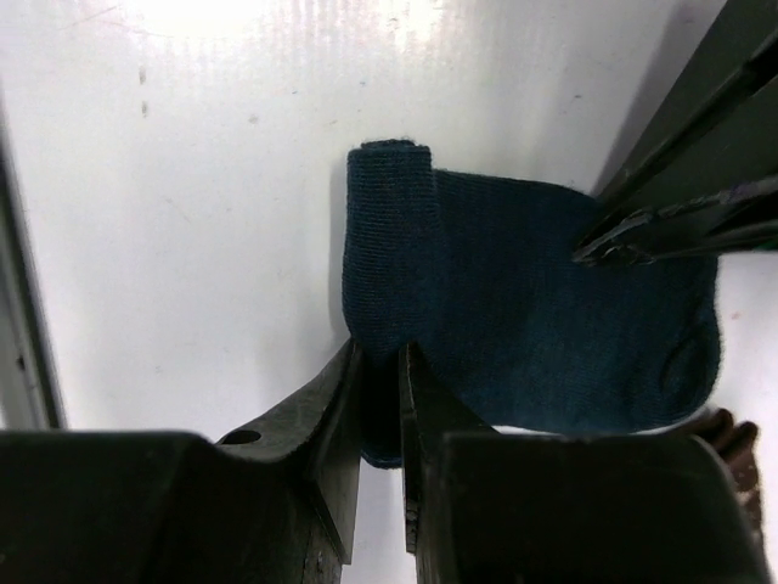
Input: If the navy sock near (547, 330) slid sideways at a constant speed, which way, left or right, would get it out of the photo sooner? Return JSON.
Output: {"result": "right"}
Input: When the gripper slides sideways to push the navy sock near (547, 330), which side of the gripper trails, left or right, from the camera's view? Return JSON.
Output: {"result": "left"}
